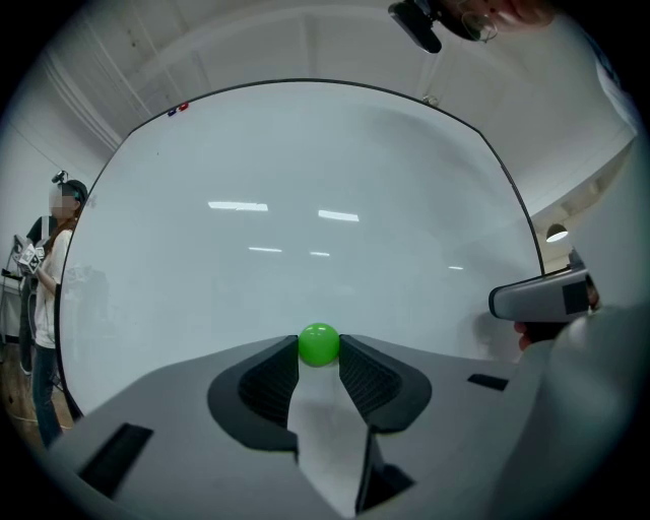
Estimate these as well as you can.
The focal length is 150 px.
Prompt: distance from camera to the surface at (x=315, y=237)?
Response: 13.0 cm

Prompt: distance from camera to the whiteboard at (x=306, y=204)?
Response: 13.8 cm

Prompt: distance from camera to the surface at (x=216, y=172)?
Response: 14.5 cm

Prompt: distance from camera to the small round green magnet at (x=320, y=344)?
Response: 11.3 cm

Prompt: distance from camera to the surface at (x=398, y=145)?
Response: 17.1 cm

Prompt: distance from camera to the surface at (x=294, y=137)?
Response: 16.3 cm

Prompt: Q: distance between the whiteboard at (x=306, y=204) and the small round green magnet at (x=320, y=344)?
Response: 12.3 cm

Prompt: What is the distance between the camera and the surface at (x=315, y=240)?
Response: 13.0 cm

